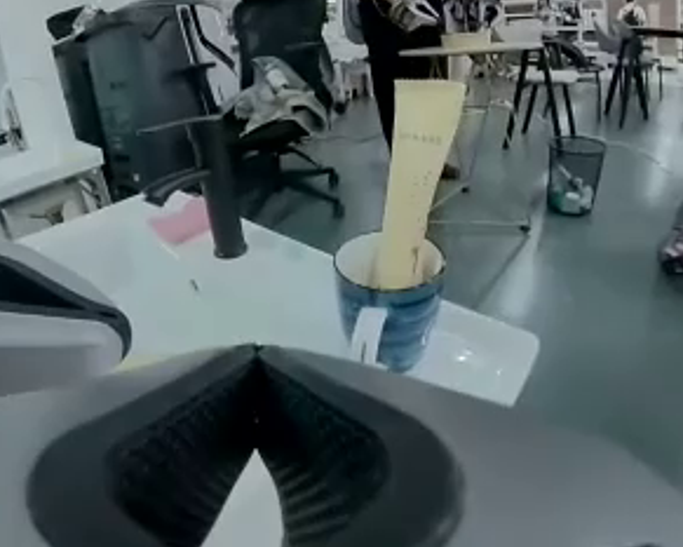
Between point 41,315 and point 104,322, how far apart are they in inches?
1.09

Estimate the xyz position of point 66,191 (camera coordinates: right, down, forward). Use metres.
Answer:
(-1.041, -0.267, 1.076)

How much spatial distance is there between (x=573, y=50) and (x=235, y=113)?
2.46 m

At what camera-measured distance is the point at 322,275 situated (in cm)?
39.0

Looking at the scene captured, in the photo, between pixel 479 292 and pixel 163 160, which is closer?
pixel 479 292

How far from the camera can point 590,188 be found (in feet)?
4.23

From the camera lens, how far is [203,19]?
1.29m

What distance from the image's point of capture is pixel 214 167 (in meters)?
0.38

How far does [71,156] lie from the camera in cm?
98.2

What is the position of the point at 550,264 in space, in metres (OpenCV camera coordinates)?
(0.692, -0.006, 1.151)

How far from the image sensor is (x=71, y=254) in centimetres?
45.8

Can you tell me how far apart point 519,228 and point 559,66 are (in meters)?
1.75

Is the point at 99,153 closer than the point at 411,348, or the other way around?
the point at 411,348

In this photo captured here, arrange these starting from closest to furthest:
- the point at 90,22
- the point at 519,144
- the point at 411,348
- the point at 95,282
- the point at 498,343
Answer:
the point at 411,348 < the point at 498,343 < the point at 95,282 < the point at 90,22 < the point at 519,144

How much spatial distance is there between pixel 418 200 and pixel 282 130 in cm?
110.9

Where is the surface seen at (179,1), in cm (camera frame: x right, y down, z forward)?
(-70.5, -121.5, 117.4)

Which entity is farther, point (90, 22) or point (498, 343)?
point (90, 22)

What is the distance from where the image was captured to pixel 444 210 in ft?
4.86

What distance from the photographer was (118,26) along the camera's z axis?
1.06m

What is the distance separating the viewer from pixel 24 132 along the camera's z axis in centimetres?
122.1

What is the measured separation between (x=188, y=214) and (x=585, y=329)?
40.39 inches

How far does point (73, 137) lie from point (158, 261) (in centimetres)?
157.3

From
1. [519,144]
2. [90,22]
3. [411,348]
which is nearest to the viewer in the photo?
[411,348]
